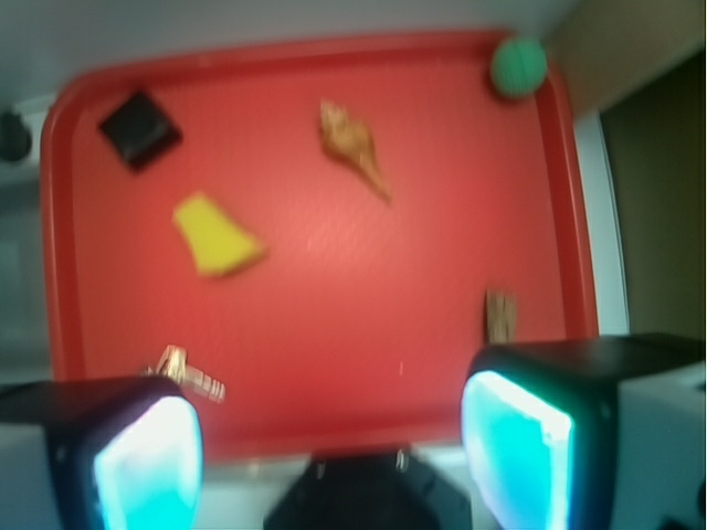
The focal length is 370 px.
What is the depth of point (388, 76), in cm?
28.0
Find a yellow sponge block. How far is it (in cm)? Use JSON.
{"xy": [222, 247], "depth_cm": 25.8}
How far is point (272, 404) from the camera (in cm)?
27.5
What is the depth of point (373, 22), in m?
0.266
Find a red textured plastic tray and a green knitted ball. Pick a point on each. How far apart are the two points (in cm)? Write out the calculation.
Red textured plastic tray: at (339, 342), depth ~ 27.7 cm
Green knitted ball: at (519, 63), depth ~ 25.5 cm
Difference in the image plane ~ 24.5 cm
Depth difference = 27.7 - 25.5 = 2.2 cm
Total distance = sqrt(difference in the image plane**2 + depth difference**2) = sqrt(24.5**2 + 2.2**2) = 24.6 cm
